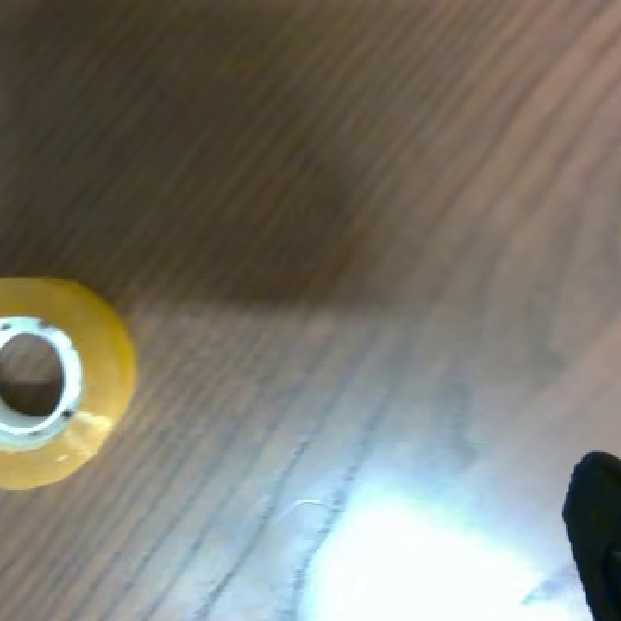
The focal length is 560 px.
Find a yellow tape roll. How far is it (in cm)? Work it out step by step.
Pixel: (26, 449)
Opposite edges: (22, 278), (22, 489)
Span in the image = 489 - 278 = 211 px
Physical span: about 5.5 cm
Depth = focal length * physical span / span in the image = 560 * 5.5 / 211 = 14.6 cm
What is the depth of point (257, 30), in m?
0.155
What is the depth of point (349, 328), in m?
0.160
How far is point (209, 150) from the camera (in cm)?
15.7
